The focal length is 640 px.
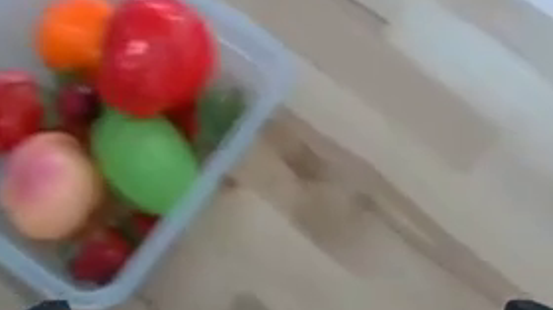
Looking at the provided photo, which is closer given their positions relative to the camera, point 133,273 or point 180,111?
point 133,273

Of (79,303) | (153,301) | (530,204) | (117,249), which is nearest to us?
(79,303)

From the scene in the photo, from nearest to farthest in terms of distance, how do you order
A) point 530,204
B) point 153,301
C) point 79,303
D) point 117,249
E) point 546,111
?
point 79,303
point 117,249
point 153,301
point 530,204
point 546,111

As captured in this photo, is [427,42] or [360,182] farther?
[427,42]

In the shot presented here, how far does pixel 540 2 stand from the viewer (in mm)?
437

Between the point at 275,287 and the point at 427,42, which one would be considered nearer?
the point at 275,287

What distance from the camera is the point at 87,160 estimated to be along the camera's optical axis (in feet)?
1.103

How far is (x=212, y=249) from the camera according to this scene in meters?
0.357

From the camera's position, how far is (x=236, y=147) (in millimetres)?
312

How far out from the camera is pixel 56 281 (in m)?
0.279

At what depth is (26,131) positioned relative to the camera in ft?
1.125

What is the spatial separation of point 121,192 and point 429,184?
0.177 meters

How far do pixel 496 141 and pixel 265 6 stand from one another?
167 mm

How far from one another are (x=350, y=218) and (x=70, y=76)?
175 mm

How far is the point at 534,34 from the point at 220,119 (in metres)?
0.219

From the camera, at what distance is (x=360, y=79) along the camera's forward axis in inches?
16.03

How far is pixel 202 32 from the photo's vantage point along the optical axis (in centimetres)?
32.5

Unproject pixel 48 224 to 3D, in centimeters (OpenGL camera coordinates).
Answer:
(-11.6, -3.5, -32.2)

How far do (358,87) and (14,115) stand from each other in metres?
0.201

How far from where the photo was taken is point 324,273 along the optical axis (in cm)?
35.5

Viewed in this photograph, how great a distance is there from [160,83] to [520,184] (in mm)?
216

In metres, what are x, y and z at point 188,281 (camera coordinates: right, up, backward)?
(-0.049, -0.070, -0.349)

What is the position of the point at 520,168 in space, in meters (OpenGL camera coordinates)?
(0.144, -0.009, -0.388)
